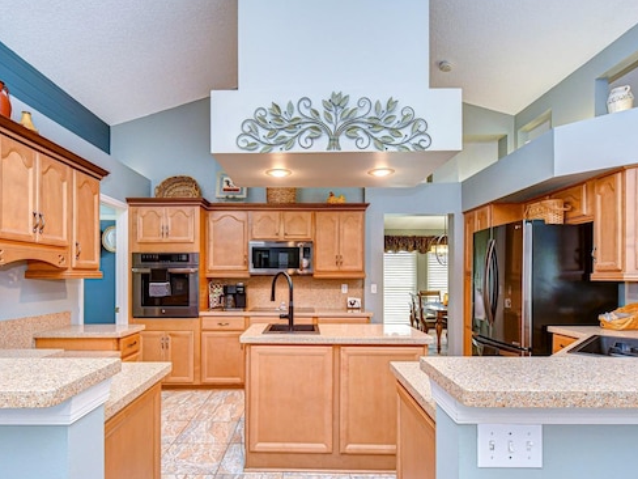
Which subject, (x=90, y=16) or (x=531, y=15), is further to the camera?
(x=531, y=15)

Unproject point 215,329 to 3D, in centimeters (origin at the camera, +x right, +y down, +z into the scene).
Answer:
(-120, 103, 432)

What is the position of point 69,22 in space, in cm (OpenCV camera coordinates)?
(-191, -165, 283)

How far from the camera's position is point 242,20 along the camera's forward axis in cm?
242

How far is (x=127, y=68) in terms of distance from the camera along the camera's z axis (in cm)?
367

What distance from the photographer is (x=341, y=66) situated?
2.41 meters

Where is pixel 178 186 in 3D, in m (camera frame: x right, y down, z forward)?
(-1.81, -0.68, 4.82)

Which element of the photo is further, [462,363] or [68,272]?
[68,272]

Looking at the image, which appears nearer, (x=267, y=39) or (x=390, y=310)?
(x=267, y=39)

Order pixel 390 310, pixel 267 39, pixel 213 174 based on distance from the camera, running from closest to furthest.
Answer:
pixel 267 39 < pixel 213 174 < pixel 390 310

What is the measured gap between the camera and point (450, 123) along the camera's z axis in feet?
7.76

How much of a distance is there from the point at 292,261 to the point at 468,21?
296 cm

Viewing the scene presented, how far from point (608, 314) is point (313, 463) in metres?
2.44

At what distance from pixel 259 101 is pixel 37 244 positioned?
1.68 meters

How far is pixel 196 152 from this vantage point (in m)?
4.89

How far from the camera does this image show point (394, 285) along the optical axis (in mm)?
8659

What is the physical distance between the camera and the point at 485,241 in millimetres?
3874

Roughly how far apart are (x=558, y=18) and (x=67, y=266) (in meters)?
4.36

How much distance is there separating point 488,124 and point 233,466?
493cm

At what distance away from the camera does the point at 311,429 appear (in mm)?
2563

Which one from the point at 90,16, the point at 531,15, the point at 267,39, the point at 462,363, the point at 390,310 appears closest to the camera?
the point at 462,363

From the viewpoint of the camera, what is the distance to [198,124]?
489 centimetres

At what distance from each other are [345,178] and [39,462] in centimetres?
253
